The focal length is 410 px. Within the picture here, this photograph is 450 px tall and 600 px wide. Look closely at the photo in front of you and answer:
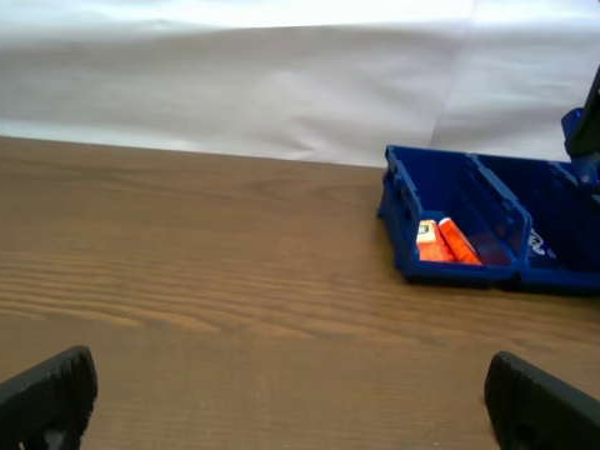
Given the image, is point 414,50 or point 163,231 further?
point 414,50

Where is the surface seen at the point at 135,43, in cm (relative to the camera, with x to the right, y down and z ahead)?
(-22.0, -24.3, 53.0)

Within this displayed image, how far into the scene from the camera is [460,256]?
0.39 meters

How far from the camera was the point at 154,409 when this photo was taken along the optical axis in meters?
0.26

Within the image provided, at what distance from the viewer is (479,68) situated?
0.55m

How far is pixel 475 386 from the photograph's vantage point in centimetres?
30.1

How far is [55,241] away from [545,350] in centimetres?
45.8

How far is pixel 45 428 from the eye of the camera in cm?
8.3

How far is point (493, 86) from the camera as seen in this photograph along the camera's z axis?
0.56 metres

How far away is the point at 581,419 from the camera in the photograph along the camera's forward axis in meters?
0.07

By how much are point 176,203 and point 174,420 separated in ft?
0.92

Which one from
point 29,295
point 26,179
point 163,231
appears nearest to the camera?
point 29,295

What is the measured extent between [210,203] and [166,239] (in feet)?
0.28

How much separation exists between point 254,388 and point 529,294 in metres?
0.29

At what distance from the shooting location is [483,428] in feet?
0.90

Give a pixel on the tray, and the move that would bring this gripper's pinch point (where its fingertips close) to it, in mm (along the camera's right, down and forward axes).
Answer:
(516, 238), offset (199, -24, 276)

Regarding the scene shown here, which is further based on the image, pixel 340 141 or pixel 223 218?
pixel 340 141

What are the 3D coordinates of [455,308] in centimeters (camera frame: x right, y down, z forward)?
(14.1, 7.6, 37.4)
